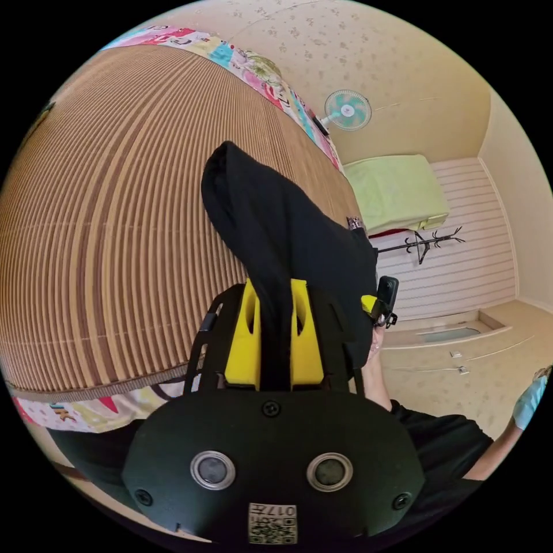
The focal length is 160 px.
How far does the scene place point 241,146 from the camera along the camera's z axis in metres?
0.266

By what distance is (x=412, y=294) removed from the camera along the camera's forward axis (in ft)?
6.201

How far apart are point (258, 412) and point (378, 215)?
87.22 inches

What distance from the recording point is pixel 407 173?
137.9 cm

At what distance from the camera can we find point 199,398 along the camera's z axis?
0.046 metres

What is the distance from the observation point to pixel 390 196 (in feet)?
5.107

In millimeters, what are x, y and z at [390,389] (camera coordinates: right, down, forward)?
(783, 750, 842)

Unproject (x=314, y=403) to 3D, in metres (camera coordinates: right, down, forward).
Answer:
(0.012, 0.042, 0.047)

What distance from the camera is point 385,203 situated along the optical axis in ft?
5.272

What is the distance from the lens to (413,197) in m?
1.417

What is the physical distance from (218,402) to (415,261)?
103.27 inches

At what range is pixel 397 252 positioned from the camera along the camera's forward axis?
76.67 inches

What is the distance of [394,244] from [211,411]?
2.560 m

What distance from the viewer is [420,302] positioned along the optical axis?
1821 millimetres

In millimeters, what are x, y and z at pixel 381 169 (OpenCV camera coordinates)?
(1296, -1445, 1530)
